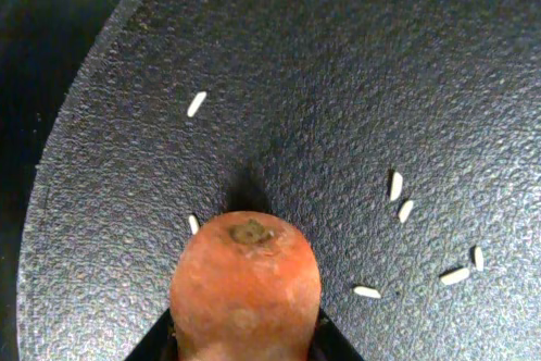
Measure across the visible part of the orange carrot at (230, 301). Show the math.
True size ≈ 3.2 cm
Edge pixels: (171, 301), (318, 301)
Size in the image = 318 - 171 = 147 px
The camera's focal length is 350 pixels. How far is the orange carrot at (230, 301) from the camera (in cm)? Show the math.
Depth = focal length × true size / size in the image = 350 × 3.2 / 147 = 7.6 cm
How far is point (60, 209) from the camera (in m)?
0.099
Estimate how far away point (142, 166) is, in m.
0.094
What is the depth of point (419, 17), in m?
0.080
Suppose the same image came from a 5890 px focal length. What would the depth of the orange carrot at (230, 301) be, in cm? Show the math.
Depth = focal length × true size / size in the image = 5890 × 3.2 / 147 = 128.2 cm
